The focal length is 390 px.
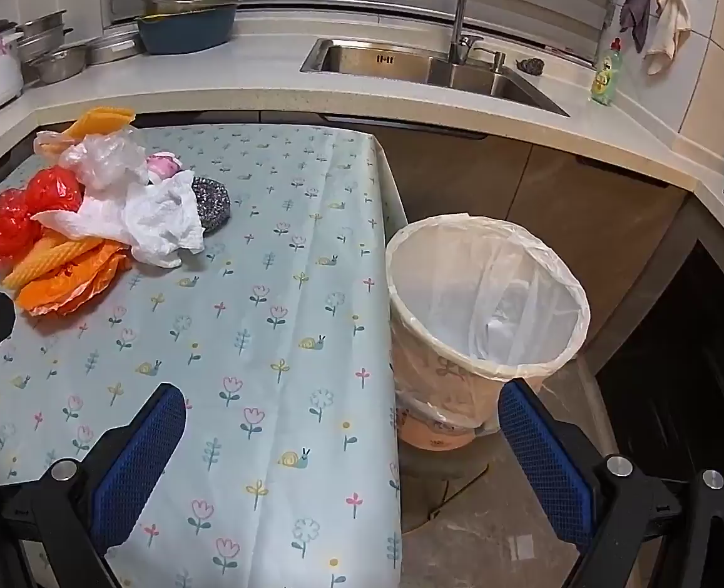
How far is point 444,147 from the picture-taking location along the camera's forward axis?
2.171ft

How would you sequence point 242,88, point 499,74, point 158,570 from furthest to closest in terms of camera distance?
point 499,74 > point 242,88 > point 158,570

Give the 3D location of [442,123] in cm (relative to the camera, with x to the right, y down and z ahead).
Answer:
(14.1, -29.0, 61.0)

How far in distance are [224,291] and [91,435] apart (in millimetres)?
175

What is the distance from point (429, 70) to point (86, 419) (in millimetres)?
1111

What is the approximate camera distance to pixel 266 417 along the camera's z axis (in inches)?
10.23

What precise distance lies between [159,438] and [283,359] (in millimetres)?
208

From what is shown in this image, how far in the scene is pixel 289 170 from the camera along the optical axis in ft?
1.630

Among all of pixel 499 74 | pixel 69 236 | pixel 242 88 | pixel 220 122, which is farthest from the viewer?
pixel 499 74

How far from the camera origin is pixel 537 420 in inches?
3.53

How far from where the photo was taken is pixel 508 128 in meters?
0.612

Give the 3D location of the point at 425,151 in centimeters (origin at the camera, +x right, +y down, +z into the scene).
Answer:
(11.7, -25.9, 66.7)

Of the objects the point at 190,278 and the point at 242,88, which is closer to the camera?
the point at 190,278

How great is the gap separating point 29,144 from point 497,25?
1.314m

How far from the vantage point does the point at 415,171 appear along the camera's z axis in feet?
2.295

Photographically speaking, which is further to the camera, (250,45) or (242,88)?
(250,45)

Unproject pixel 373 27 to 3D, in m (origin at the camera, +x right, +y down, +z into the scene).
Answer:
(0.042, -0.772, 0.938)

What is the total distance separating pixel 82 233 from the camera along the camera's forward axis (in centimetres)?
28.8

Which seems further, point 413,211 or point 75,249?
point 413,211

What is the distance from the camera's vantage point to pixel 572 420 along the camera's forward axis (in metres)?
1.065

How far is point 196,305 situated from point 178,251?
8.3cm

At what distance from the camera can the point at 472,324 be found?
23.25 inches

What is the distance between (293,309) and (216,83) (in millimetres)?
490
